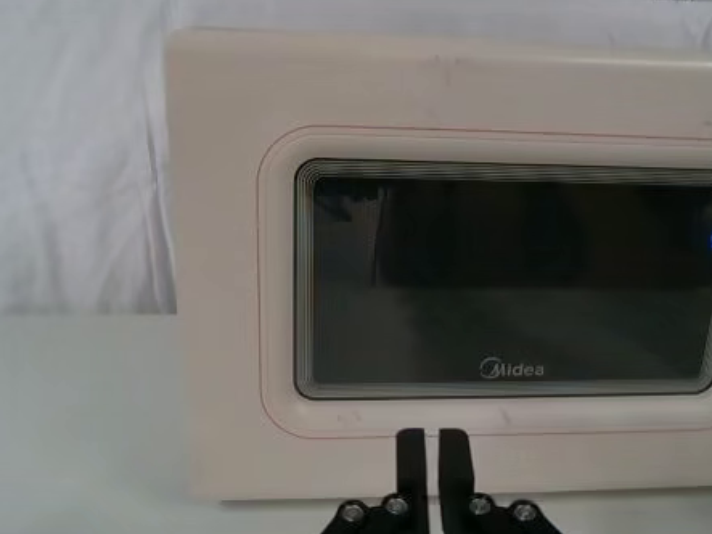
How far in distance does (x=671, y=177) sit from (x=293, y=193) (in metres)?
0.182

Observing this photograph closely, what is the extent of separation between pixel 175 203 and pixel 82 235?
1.365ft

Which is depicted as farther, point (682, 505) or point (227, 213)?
point (682, 505)

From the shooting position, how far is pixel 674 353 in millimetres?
336

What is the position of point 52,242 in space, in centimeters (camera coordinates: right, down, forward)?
(-30.4, -2.6, 65.5)

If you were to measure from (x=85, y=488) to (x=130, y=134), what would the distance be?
353 mm

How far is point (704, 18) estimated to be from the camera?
2.001 feet

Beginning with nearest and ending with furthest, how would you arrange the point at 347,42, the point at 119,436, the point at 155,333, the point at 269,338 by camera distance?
the point at 347,42 < the point at 269,338 < the point at 119,436 < the point at 155,333

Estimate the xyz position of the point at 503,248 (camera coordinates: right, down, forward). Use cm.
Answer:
(7.3, -0.9, 31.0)

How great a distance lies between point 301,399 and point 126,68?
1.366 ft

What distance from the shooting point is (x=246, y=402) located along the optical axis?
328 millimetres

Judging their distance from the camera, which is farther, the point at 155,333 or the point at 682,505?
the point at 155,333

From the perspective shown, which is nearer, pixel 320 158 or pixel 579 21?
pixel 320 158

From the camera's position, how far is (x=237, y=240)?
29.5cm

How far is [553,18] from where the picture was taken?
601 millimetres

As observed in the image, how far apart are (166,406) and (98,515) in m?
0.107

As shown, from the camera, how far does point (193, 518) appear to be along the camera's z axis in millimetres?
364

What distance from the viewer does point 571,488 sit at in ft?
1.174

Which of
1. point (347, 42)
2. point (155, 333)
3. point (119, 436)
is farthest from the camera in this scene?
point (155, 333)

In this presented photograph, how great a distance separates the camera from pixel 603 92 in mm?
278

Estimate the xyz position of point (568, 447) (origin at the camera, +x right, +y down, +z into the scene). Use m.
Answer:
(0.116, 0.098, 0.347)

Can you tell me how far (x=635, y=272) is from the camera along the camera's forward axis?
12.53 inches

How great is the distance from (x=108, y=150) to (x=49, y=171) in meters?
0.062
